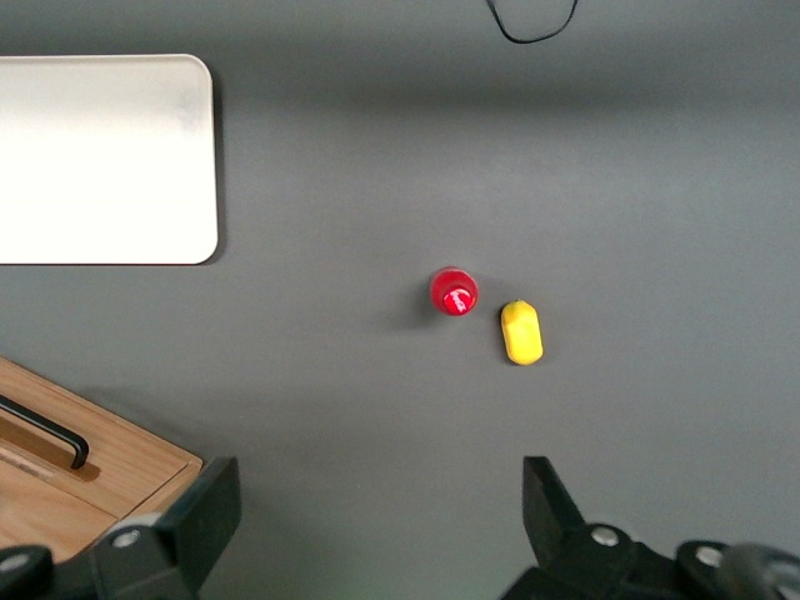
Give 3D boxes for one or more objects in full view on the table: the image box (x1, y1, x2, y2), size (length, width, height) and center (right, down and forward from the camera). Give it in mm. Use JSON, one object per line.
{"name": "red round object", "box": [430, 266, 479, 316], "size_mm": [44, 42, 183], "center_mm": [58, -17, 543]}
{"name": "yellow block", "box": [501, 300, 544, 365], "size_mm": [80, 44, 50], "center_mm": [152, 41, 612]}

